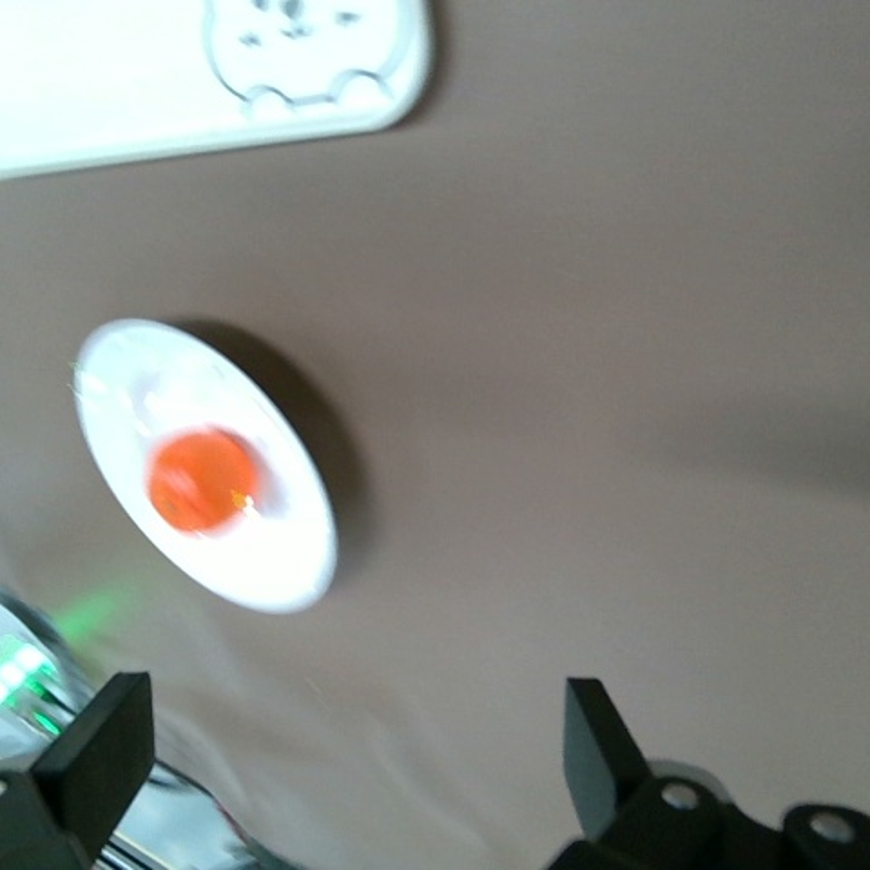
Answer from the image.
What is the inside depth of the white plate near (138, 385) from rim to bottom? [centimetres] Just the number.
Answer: 1.9
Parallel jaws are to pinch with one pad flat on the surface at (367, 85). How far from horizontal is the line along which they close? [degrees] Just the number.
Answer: 90
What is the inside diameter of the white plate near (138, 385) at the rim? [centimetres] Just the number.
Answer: 21.2
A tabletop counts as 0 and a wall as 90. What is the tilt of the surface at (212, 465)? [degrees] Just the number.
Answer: 75
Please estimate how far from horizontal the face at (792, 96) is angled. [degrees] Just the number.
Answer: 0
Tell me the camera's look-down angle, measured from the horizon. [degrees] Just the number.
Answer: 48
